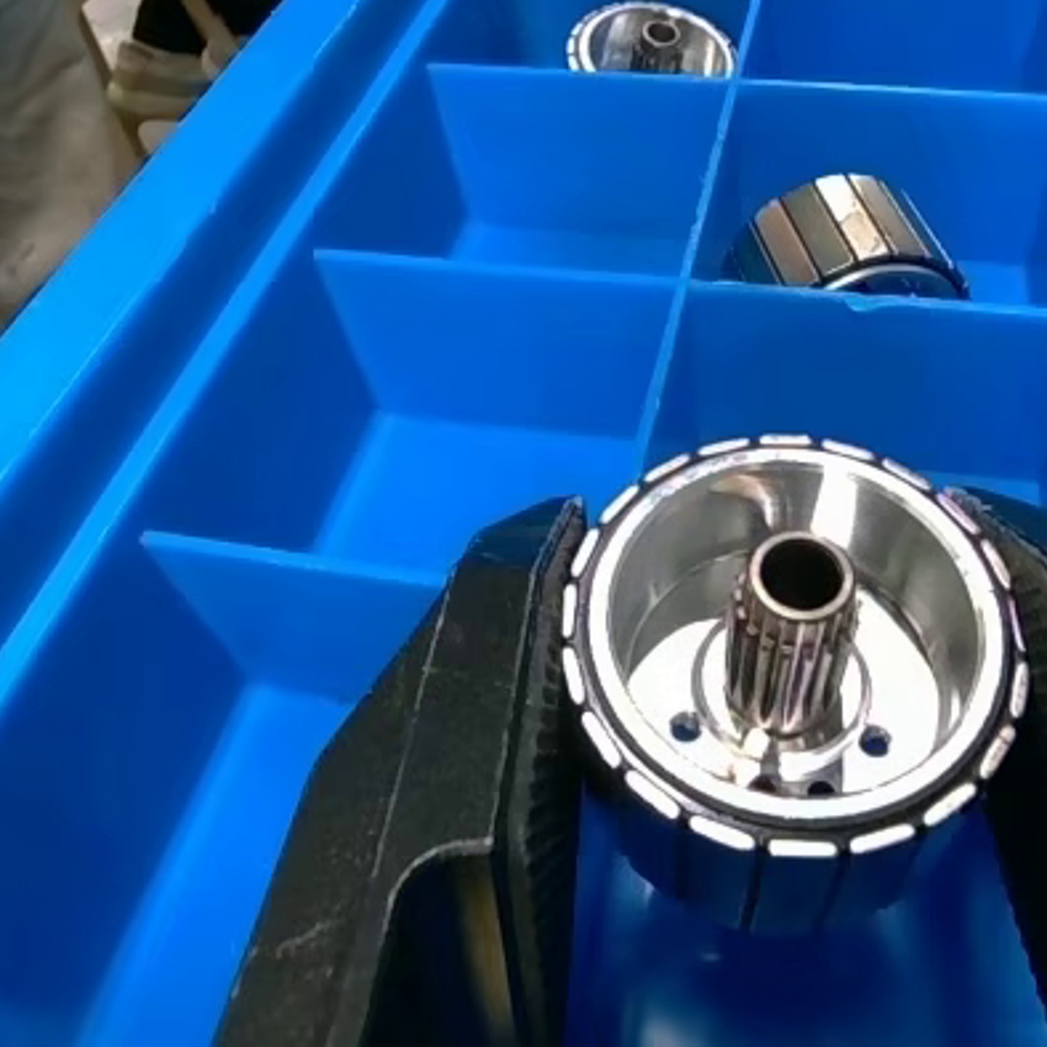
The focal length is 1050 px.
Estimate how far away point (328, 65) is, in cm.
15.9
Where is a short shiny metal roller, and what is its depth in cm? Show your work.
Pixel: (798, 681)
Edges: (720, 442), (884, 903)
Apparent size = sqrt((884 - 720)^2 + (903 - 442)^2) = 489 px
Physical size: about 3.7 cm
Distance from the camera = focal length * physical size / apparent size = 1050 * 3.7 / 489 = 7.9 cm
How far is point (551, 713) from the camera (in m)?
0.071
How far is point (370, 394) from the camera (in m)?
0.165
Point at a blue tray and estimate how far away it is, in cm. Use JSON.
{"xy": [402, 301], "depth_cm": 15.0}
